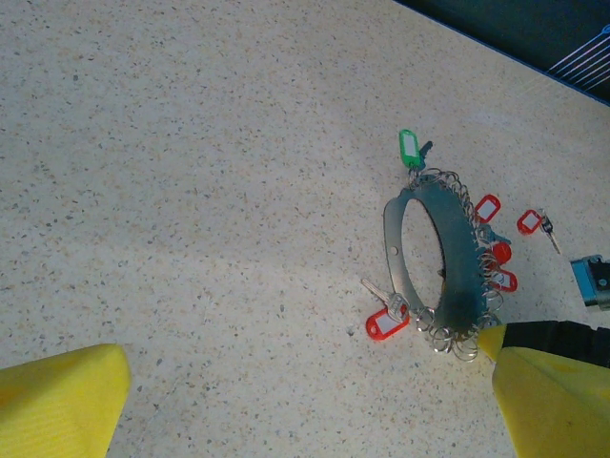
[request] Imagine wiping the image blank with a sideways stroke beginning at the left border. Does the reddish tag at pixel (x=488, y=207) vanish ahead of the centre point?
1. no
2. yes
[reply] 1
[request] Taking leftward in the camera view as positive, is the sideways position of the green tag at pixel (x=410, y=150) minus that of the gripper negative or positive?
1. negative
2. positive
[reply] 1
